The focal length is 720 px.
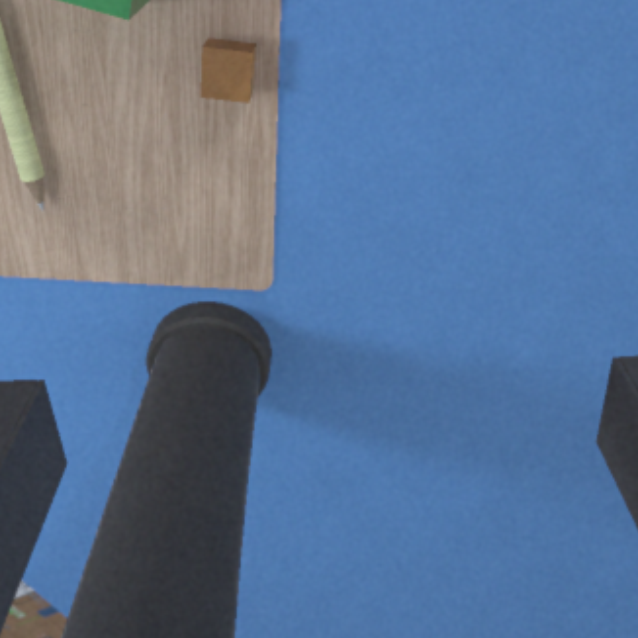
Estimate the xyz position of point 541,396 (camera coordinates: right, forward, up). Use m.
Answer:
(0.174, 0.572, -0.060)

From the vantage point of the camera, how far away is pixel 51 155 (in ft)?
1.496

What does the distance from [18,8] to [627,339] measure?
469 millimetres

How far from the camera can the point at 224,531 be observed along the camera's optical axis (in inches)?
14.99

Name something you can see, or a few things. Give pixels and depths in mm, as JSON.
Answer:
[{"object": "block", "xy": [227, 69], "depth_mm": 400}, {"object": "marker", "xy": [6, 91], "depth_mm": 417}]

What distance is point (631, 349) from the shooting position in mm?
543

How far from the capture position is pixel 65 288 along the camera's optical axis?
520 mm

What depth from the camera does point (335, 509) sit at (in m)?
0.652

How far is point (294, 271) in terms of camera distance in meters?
0.507

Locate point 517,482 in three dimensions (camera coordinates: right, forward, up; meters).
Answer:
(0.169, 0.629, -0.137)

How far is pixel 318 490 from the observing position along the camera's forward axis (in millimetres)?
638

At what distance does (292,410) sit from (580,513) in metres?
0.276

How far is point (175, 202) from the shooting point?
1.557ft
